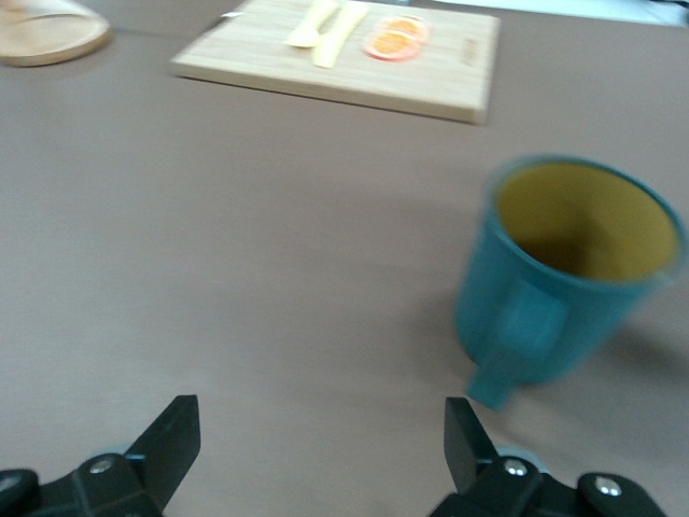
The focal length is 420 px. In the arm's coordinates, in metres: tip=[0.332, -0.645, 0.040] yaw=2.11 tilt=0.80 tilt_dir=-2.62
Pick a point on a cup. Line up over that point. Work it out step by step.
Cup: at (567, 282)
Going straight down, the gripper lands at: (326, 457)
Gap right in the picture ≈ 0.098 m
Gap up in the picture ≈ 0.041 m
Picture right, in the arm's axes = (cos(yaw), sin(yaw)) = (cos(2.11), sin(2.11)) = (-0.513, 0.858)
Picture up, in the arm's axes = (-sin(yaw), cos(yaw)) = (-0.858, -0.513)
Move = gap right × picture right + gap up × picture up = 0.098 × (-0.513, 0.858) + 0.041 × (-0.858, -0.513) = (-0.085, 0.063) m
Target = tip + move = (0.332, -0.645) + (-0.085, 0.063) = (0.247, -0.582) m
Distance to move = √((-0.085)² + 0.063²) = 0.106 m
Lined up before the move (within 0.02 m)? 0.106 ≥ 0.02, so no
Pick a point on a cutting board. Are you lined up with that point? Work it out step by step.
Cutting board: at (452, 81)
Going straight down, the gripper lands at: (326, 457)
Gap right in the picture ≈ 0.121 m
Gap up in the picture ≈ 0.353 m
Picture right, in the arm's axes = (cos(yaw), sin(yaw)) = (cos(2.11), sin(2.11)) = (-0.513, 0.858)
Picture up, in the arm's axes = (-sin(yaw), cos(yaw)) = (-0.858, -0.513)
Move = gap right × picture right + gap up × picture up = 0.121 × (-0.513, 0.858) + 0.353 × (-0.858, -0.513) = (-0.365, -0.077) m
Target = tip + move = (0.332, -0.645) + (-0.365, -0.077) = (-0.033, -0.722) m
Distance to move = √((-0.365)² + (-0.077)²) = 0.373 m
Lined up (within 0.02 m)? 0.373 ≥ 0.02, so no
